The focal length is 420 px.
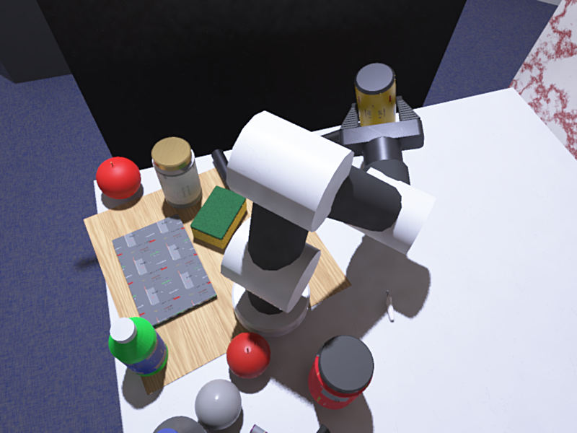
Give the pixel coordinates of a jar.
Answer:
(177, 172)

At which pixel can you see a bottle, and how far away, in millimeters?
(138, 346), 556 millimeters

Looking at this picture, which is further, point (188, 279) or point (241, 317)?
point (188, 279)

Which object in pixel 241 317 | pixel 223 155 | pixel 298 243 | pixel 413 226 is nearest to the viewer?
pixel 298 243

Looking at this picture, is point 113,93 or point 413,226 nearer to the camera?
point 413,226

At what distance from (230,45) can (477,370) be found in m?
0.866

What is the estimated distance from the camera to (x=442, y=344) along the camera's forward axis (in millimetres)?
692

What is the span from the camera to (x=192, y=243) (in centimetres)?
76.8

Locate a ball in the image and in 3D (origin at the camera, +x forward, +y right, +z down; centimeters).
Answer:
(218,404), at (56.9, -9.5, 25.5)

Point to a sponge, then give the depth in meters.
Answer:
[218, 216], 0.753 meters

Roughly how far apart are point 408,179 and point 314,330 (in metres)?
0.288

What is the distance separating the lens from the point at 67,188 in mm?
1763

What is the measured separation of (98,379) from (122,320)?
1.007 metres

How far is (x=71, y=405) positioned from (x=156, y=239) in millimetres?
920

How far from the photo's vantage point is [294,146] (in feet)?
1.396

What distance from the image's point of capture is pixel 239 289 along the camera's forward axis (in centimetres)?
68.8

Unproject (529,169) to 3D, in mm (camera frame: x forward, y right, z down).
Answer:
(898, 514, -101)

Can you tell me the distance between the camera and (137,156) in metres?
1.219

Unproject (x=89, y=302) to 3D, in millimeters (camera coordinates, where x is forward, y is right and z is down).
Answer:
(1509, -715, 310)

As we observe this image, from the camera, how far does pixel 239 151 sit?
0.432 m

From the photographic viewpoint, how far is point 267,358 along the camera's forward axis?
24.51 inches
